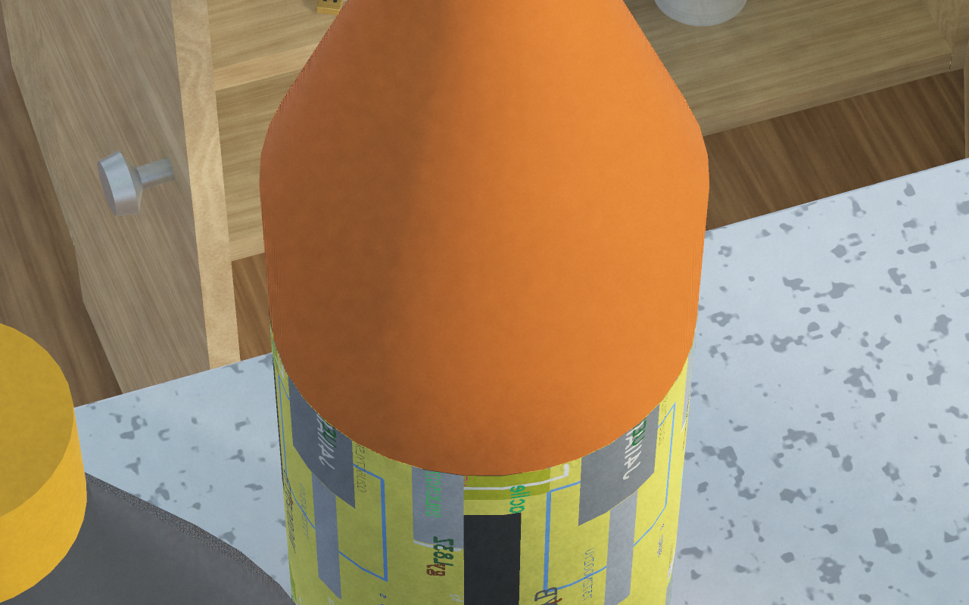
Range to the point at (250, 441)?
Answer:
73.5 centimeters
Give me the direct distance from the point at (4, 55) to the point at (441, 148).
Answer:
139.0 centimeters
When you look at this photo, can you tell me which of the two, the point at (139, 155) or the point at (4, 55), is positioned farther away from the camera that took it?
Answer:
the point at (4, 55)
